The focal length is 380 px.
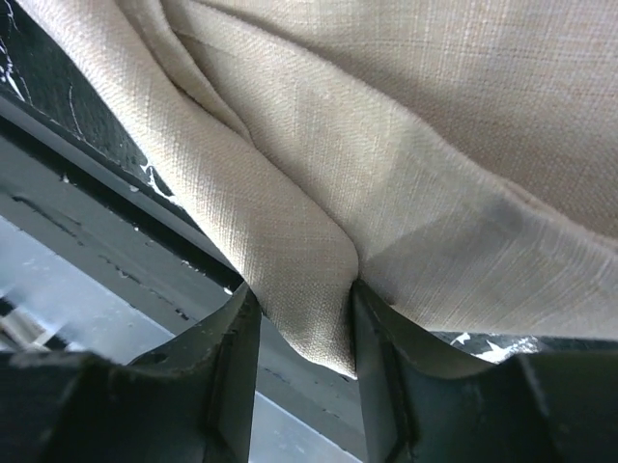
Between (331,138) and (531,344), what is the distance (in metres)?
0.10

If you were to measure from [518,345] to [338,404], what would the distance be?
144 mm

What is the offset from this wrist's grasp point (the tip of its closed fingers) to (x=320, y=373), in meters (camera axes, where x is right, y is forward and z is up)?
(0.006, 0.079, -0.064)

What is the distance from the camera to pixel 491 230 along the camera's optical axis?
104 mm

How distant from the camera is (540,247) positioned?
98 millimetres

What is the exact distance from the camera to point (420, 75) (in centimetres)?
9.1

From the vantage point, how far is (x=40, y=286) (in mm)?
421

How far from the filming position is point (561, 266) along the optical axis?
9.8cm

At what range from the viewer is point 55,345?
2.109 feet

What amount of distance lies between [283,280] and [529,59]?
0.09 m

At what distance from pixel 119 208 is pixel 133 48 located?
122 millimetres

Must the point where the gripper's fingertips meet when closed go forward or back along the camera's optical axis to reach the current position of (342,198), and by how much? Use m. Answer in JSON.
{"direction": "back", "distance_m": 0.024}

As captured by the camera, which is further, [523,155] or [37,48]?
[37,48]

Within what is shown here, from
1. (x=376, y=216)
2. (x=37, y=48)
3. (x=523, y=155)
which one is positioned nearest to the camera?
(x=523, y=155)

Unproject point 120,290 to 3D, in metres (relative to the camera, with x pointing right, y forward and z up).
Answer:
(-0.148, 0.289, -0.042)

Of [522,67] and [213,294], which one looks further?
[213,294]

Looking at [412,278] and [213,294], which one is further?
[213,294]

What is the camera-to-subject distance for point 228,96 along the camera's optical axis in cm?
12.4

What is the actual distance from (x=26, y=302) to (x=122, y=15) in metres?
0.55

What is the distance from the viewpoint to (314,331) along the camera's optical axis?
0.443 ft

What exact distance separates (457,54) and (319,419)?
26.8 cm

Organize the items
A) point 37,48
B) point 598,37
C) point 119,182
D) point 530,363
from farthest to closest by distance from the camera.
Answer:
point 119,182 → point 37,48 → point 598,37 → point 530,363

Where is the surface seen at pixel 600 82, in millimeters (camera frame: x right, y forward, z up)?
(58, 75, 31)

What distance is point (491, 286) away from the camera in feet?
0.37

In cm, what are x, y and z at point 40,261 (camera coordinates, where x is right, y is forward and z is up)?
(-25.3, 34.7, -2.4)

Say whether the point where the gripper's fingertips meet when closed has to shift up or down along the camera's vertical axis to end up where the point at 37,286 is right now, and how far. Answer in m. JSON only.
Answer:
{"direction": "down", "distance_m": 0.040}

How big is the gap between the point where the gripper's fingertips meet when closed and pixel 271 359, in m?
0.12
